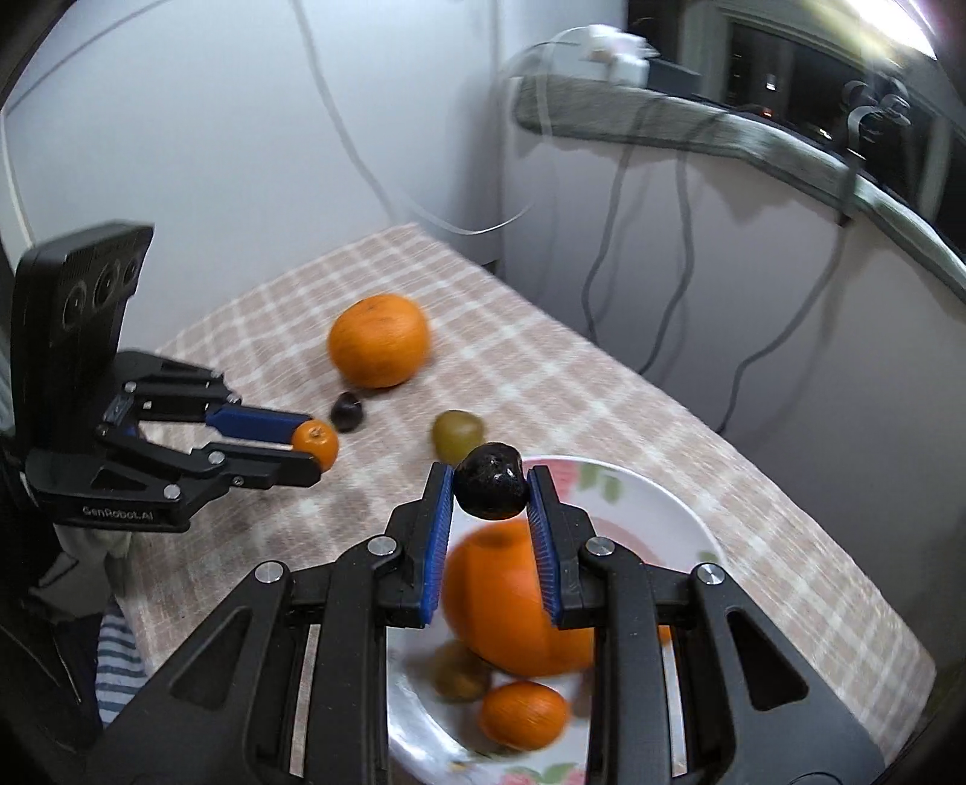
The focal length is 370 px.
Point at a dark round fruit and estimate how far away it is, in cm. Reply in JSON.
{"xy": [491, 489], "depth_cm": 10.9}
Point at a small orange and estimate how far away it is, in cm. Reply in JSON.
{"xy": [313, 437], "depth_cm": 15.5}
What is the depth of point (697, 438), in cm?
22.5
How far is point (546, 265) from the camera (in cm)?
54.2
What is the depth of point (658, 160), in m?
0.309
